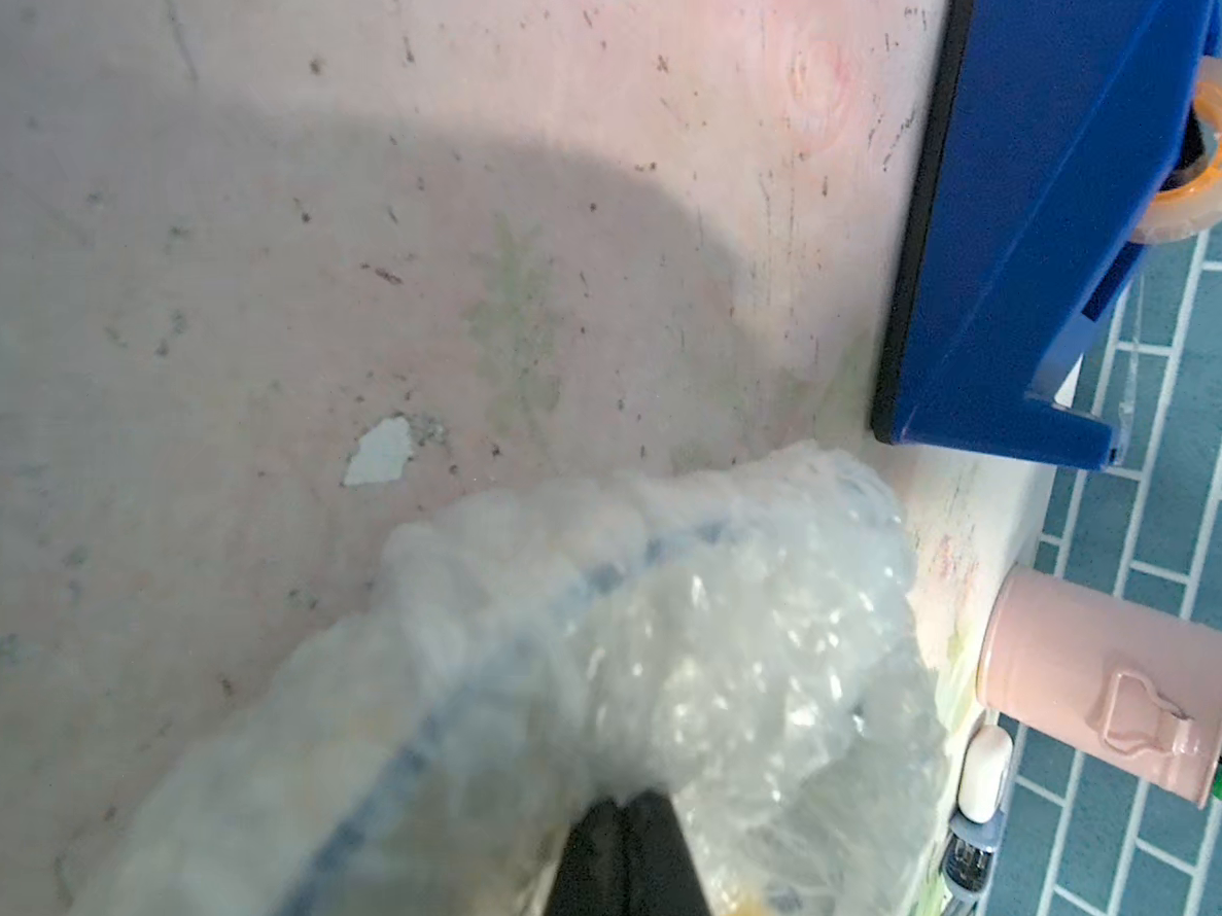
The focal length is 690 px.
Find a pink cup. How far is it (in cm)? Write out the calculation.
Position in the image: (1102, 669)
Endpoints: (1084, 751), (1133, 604)
Span in the image = √((1133 - 1084)² + (751 - 604)²) = 155 px
True span ≈ 8.5 cm
Distance = focal length · true span / span in the image = 690 · 8.5 / 155 = 37.8 cm
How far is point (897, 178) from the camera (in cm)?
21.7
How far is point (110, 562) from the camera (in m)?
0.081
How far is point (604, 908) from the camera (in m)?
0.068
